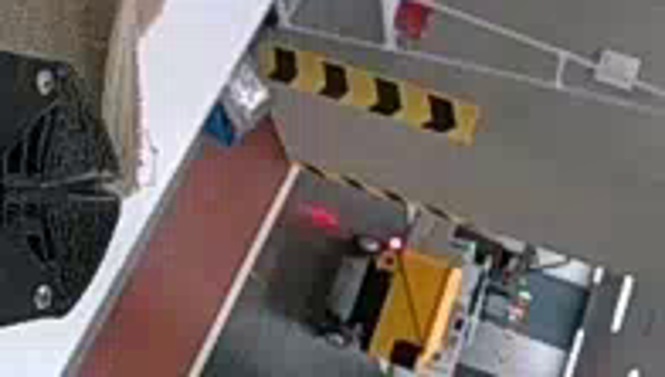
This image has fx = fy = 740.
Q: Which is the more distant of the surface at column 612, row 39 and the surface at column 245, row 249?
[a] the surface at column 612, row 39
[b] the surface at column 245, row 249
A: [b]
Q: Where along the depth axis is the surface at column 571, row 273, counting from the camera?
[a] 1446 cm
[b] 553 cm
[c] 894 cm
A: [a]
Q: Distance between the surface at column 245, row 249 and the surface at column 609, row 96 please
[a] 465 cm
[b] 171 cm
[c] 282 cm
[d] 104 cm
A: [b]
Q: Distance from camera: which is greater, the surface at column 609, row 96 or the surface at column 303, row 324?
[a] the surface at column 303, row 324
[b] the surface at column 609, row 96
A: [a]
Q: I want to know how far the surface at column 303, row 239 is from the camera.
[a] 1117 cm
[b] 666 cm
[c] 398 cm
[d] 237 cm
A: [c]
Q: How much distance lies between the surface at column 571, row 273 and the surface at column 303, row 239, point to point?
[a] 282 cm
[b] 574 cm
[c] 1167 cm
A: [c]
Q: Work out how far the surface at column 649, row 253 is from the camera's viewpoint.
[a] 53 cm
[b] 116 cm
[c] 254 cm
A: [c]
